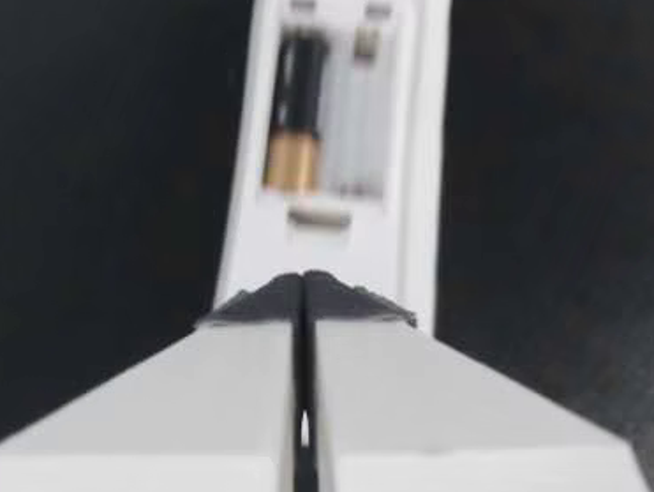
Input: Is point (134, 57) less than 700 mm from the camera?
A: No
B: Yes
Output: B
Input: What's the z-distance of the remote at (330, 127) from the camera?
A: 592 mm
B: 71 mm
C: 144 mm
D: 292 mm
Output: D
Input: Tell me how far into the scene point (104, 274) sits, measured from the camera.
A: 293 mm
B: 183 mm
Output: A
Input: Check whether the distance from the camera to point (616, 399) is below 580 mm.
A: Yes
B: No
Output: A
